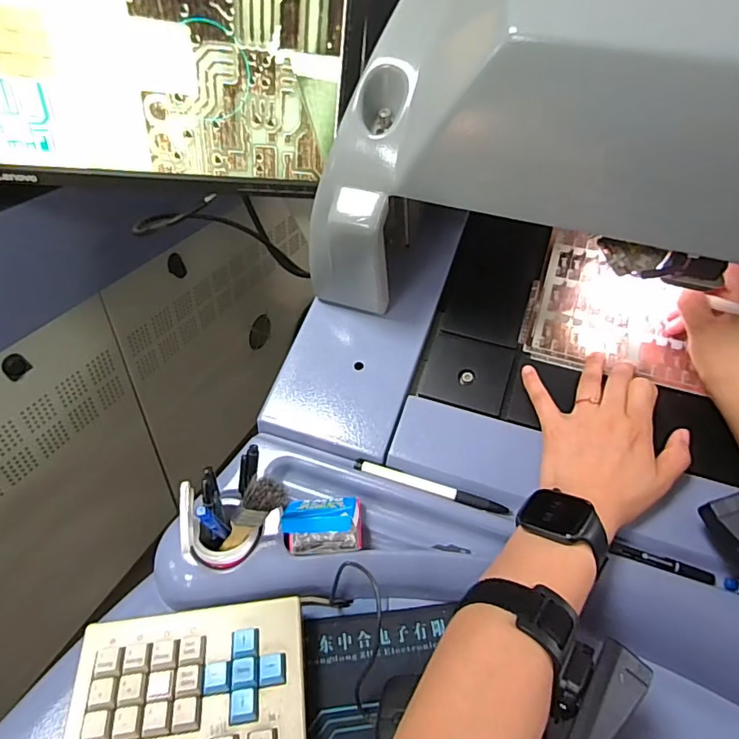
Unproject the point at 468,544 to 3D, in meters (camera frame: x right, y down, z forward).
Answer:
(0.083, 0.146, 0.421)

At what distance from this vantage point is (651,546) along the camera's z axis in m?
0.402

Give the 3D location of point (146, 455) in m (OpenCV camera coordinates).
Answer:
(-0.454, 0.176, 1.025)

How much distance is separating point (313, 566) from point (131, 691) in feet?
0.484

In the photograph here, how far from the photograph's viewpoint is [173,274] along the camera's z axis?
931 mm

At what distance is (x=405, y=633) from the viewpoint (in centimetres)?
40.7

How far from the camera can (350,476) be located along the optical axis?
445 mm

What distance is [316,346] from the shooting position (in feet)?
1.650

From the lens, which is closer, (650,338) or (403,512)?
(403,512)

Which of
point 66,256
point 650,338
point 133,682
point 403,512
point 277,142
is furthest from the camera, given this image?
point 66,256

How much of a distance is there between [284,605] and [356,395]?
0.187 m

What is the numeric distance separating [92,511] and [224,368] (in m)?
0.408

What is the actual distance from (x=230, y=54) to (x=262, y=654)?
0.516 m

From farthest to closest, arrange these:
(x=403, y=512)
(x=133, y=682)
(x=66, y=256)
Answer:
1. (x=66, y=256)
2. (x=403, y=512)
3. (x=133, y=682)

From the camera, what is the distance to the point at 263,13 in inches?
17.96

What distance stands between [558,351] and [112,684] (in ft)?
1.463

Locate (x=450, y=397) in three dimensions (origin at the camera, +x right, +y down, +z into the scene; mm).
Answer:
(76, 26, 472)

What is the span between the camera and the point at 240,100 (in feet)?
1.646

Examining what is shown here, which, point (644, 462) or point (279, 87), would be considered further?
point (279, 87)

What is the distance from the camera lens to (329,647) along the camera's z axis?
1.309ft

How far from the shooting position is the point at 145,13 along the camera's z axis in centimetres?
44.3

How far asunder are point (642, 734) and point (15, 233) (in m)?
0.832

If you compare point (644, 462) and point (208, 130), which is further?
point (208, 130)
